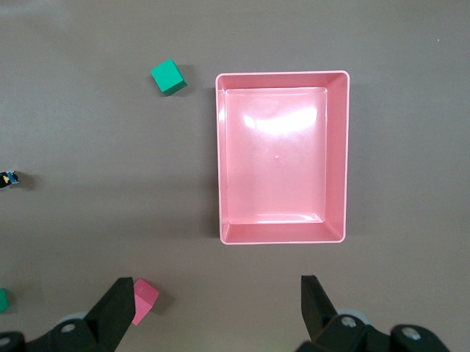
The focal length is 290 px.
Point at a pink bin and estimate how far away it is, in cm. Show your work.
Pixel: (283, 235)
Edge pixels: (282, 73), (285, 243)
Size in the image = sqrt((285 - 282)**2 + (243 - 73)**2) = 170 px
Physical size ~ 32.4 cm
Distance = focal length * physical size / size in the image = 290 * 32.4 / 170 = 55.3 cm
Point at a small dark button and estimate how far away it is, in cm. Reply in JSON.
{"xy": [8, 179], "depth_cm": 62.7}
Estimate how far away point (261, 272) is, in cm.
66.1
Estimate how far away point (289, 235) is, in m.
0.58
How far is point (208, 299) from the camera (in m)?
0.67
